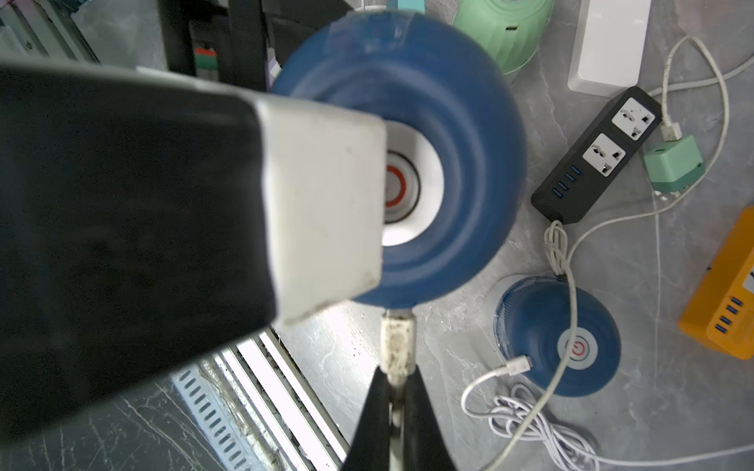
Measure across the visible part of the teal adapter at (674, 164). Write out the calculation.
Real size ≈ 5.1 cm
Edges: (666, 142), (683, 188)
Apparent size = √((683 - 666)² + (188 - 142)²) = 49 px
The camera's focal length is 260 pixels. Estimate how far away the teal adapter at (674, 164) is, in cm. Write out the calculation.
Depth = focal length · real size / apparent size = 260 · 5.1 / 49 = 27.1 cm
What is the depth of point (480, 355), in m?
0.31
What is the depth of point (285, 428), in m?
0.33
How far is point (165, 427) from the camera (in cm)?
33.5
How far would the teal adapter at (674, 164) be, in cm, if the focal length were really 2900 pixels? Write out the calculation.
Depth = focal length · real size / apparent size = 2900 · 5.1 / 49 = 301.8 cm
